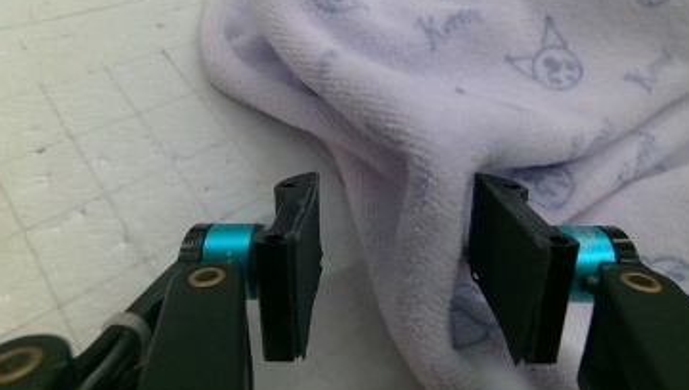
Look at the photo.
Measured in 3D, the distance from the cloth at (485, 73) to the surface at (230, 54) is 9 cm.
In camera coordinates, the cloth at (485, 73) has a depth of 14 cm.
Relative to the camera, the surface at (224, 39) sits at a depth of 14 cm.
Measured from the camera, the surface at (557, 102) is 13 cm away.
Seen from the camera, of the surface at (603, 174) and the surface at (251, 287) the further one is the surface at (603, 174).
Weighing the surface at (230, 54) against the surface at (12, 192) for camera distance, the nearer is the surface at (12, 192).
